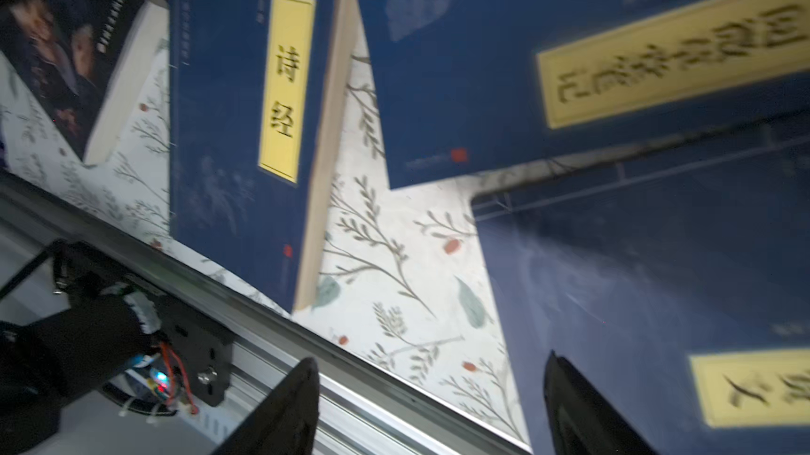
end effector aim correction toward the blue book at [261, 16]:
Left 9.8 cm / up 9.4 cm
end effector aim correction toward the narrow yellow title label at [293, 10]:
Left 7.7 cm / up 9.6 cm
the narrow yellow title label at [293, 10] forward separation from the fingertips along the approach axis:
12.4 cm
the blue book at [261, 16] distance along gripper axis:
13.3 cm
